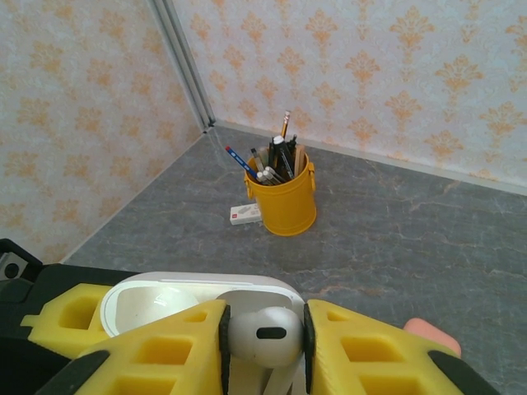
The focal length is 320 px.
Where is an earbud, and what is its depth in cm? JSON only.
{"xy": [264, 336], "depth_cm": 8.3}
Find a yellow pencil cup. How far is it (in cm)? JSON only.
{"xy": [288, 209], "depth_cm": 48.2}
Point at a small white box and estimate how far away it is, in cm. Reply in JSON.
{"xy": [242, 214], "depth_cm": 55.8}
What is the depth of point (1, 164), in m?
0.539
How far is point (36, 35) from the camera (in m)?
0.530
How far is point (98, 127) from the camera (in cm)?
65.5
